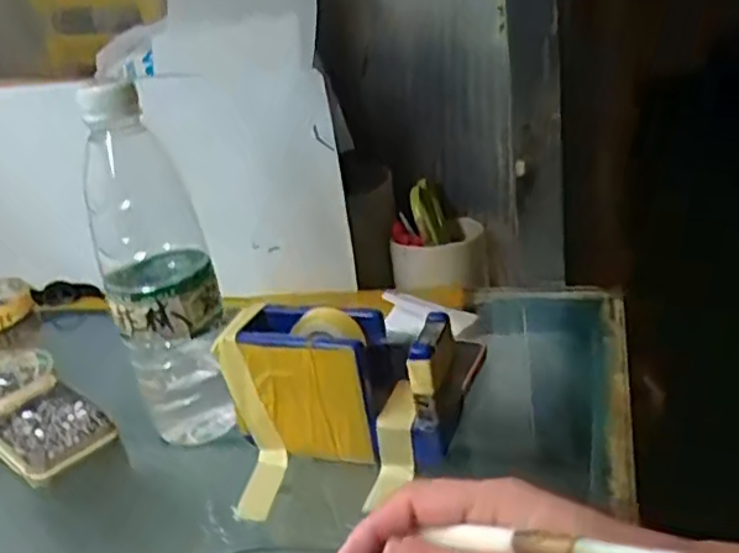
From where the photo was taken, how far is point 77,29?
80.1 centimetres

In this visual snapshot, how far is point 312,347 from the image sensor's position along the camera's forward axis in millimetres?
414

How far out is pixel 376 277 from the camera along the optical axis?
0.76 m

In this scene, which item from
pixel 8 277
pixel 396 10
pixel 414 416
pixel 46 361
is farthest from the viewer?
pixel 8 277

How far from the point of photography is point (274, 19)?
619 mm

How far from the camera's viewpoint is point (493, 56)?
1.922 feet

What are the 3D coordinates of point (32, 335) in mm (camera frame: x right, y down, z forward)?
(-328, 57, 725)

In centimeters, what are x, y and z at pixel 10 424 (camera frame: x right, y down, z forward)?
(-25.5, 10.5, 52.8)

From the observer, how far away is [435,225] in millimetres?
651

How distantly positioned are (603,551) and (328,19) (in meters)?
0.57

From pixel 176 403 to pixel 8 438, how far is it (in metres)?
0.13

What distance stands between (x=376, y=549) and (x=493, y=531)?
0.05 meters

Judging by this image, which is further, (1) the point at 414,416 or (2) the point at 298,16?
(2) the point at 298,16

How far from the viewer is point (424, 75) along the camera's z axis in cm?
67.3

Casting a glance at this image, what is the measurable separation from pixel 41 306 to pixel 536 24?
1.743 ft

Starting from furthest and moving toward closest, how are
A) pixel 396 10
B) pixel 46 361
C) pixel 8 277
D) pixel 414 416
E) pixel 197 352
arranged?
pixel 8 277
pixel 396 10
pixel 46 361
pixel 197 352
pixel 414 416

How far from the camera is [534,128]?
747 mm

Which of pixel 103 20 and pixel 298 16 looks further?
pixel 103 20

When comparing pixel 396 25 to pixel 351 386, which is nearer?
pixel 351 386

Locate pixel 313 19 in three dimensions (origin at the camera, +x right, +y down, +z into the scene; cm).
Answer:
(-4.7, -21.4, 61.7)

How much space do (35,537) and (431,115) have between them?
21.71 inches

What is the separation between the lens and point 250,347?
42.7 centimetres

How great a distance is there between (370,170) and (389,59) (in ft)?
0.35
